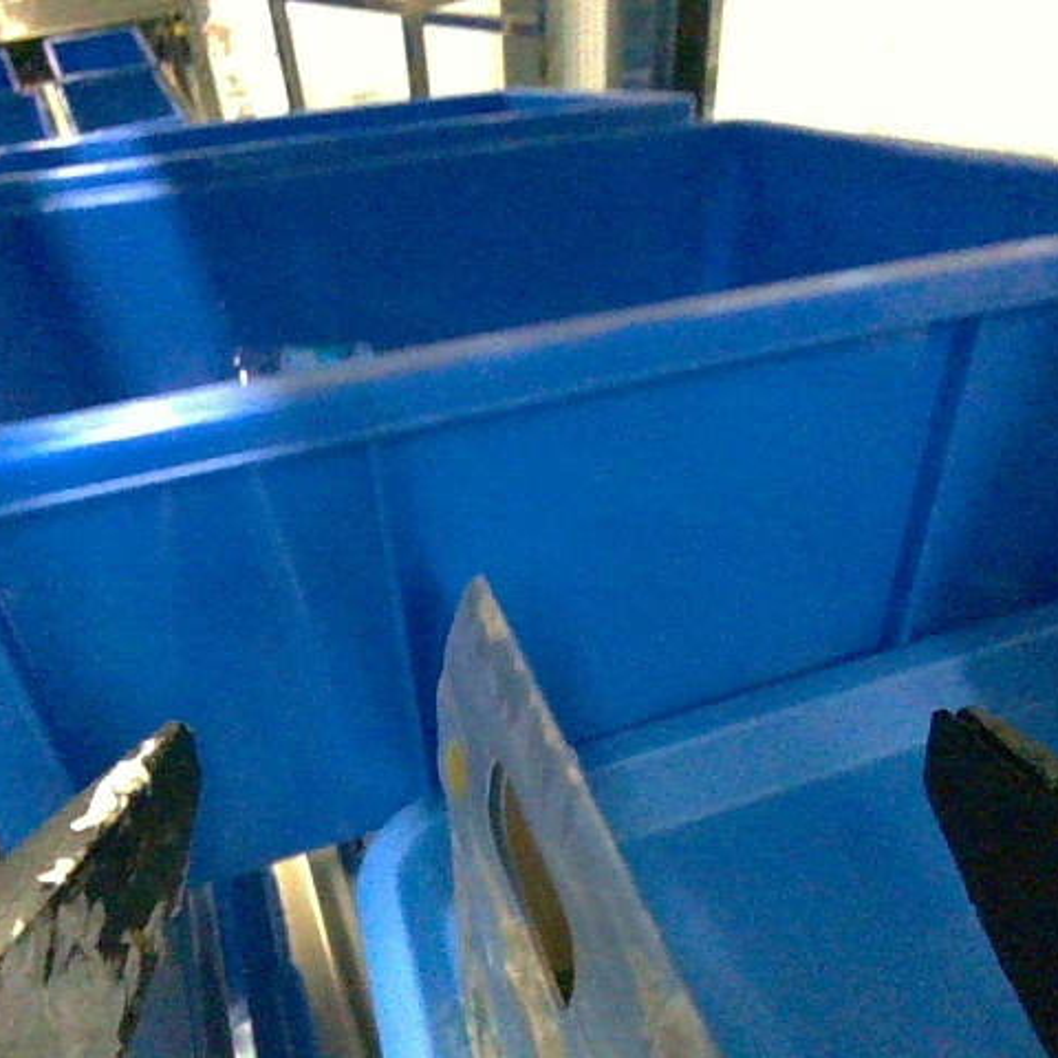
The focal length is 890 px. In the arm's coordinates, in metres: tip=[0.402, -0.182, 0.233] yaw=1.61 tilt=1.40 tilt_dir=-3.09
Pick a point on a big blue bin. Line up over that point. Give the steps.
Big blue bin: at (763, 406)
Where the gripper would land: (570, 931)
Offset right in the image: about 0.070 m
Offset up in the image: about 0.165 m
Image right, in the arm's axes = (cos(yaw), sin(yaw)) = (cos(1.61), sin(1.61)) = (-0.039, 0.999)
Image up, in the arm's axes = (-sin(yaw), cos(yaw)) = (-0.999, -0.039)
Move = offset right * image right + offset up * image up = 0.070 * (-0.039, 0.999) + 0.165 * (-0.999, -0.039) = (-0.168, 0.063) m
Goal = tip + move = (0.402, -0.182) + (-0.168, 0.063) = (0.234, -0.119) m
Length of the move = sqrt((-0.168)^2 + 0.063^2) = 0.179 m
Lined up already (within 0.02 m)? 0.179 >= 0.02, so no
